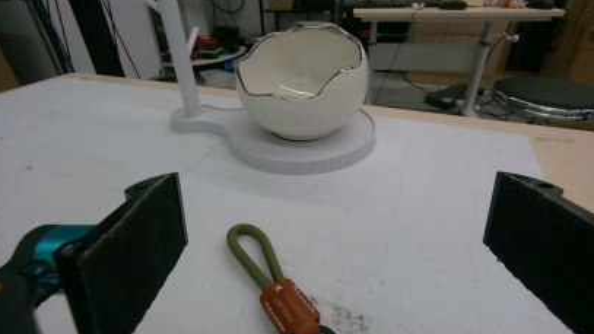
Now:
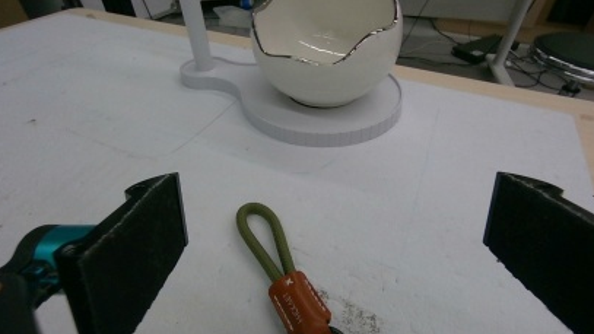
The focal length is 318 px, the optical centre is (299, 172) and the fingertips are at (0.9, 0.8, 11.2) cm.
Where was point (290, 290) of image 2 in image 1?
[280, 294]
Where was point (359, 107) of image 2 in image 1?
[337, 138]
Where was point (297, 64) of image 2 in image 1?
[277, 101]
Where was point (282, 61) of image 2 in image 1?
[264, 100]
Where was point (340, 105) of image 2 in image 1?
[320, 137]
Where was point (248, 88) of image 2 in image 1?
[235, 128]
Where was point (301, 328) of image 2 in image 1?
[292, 327]
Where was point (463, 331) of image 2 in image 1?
[446, 323]
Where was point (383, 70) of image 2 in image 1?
[354, 104]
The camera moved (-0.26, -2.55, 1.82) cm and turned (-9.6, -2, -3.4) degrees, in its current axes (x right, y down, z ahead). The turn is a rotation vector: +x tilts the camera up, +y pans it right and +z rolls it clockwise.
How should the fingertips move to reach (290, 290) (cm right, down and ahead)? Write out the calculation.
Same point in image 1: (280, 294)
Lens distortion: small
Without the rotation = (280, 294) rotated by (9.6, 2, 3.4) degrees = (286, 235)
Parallax in y = 235 - 290 = -55 px
Pixels from centre = 235 - 172 = 63 px
Depth = (focal length * move down - pixels from centre * move ahead) / parallax = (318 * (-2.55) - 63 * 1.82) / (-55) = (-810.9 - 114.66) / (-55) = -925.56 / (-55) = 16.8 cm
Right of the camera = (x - centre x) * depth / focal length = (290 - 299) * 16.8 / 318 = -0.5 cm
Down from the camera = (y - centre y) * depth / focal length = (290 - 172) * 16.8 / 318 = 6.2 cm
Offset = (right, down, depth) - fingertips = (-0.5, 6.2, 16.8) - (0.9, 0.8, 11.2) = (-1.4, 5.4, 5.6) cm
Between the fingers? no
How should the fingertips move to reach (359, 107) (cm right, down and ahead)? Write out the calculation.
Same point in image 1: (337, 138)
Lens distortion: small
Without the rotation = (337, 138) rotated by (9.6, 2, 3.4) degrees = (353, 85)
Parallax in y = 85 - 107 = -22 px
Pixels from centre = 85 - 172 = -87 px
Depth = (focal length * move down - pixels from centre * move ahead) / parallax = (318 * (-2.55) - (-87) * 1.82) / (-22) = (-810.9 - (-158.34)) / (-22) = -652.56 / (-22) = 29.7 cm
Right of the camera = (x - centre x) * depth / focal length = (359 - 299) * 29.7 / 318 = 5.6 cm
Down from the camera = (y - centre y) * depth / focal length = (107 - 172) * 29.7 / 318 = -6.1 cm
Offset = (right, down, depth) - fingertips = (5.6, -6.1, 29.7) - (0.9, 0.8, 11.2) = (4.7, -6.9, 18.5) cm
Between the fingers? no
